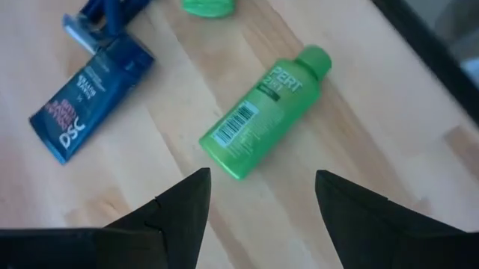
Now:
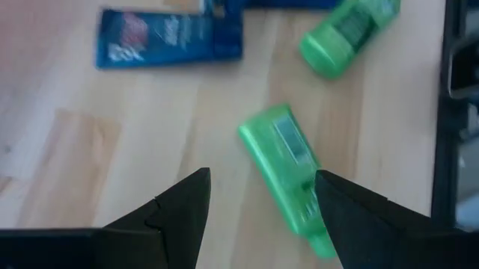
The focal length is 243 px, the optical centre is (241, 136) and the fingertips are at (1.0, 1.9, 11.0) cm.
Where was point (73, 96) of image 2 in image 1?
[66, 197]
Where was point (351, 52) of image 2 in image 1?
out of view
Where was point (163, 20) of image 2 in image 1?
[74, 84]
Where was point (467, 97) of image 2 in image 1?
out of view
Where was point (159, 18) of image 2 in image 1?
[69, 87]
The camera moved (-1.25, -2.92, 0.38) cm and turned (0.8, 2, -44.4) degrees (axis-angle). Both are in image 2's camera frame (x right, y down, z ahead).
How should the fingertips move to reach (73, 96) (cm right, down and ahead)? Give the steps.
Match in image 1: (66, 197)
Lens distortion: small
Without the rotation = (66, 197) rotated by (-0.8, -2, 44.4) degrees = (60, 55)
Shift in y = 55 - 96 = -41 px
Pixels from centre = 55 - 136 = -81 px
Depth = (focal length * move down - pixels from centre * move ahead) / shift = (243 * (-2.92) - (-81) * 0.38) / (-41) = (-709.56 - (-30.78)) / (-41) = -678.78 / (-41) = 16.6 cm
Right of the camera = (x - centre x) * depth / focal length = (73 - 241) * 16.6 / 243 = -11.5 cm
Down from the camera = (y - centre y) * depth / focal length = (96 - 136) * 16.6 / 243 = -2.7 cm
From the fingertips = (right, down, depth) - fingertips = (-11.5, -2.7, 16.6) - (1.0, 1.9, 11.0) = (-12.5, -4.6, 5.6) cm
Would the fingertips close on that exact spot? no
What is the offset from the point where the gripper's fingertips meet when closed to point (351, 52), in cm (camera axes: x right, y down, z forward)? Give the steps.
Match in image 1: out of view, so can't triangulate
Estimated depth: about 16.4 cm
Right of the camera = (x - centre x) * depth / focal length = (351 - 241) * 16.4 / 243 = 7.4 cm
Down from the camera = (y - centre y) * depth / focal length = (52 - 136) * 16.4 / 243 = -5.7 cm
From the fingertips = (right, down, depth) - fingertips = (7.4, -5.7, 16.4) - (1.0, 1.9, 11.0) = (6.4, -7.6, 5.4) cm
Would the fingertips close on that exact spot? no
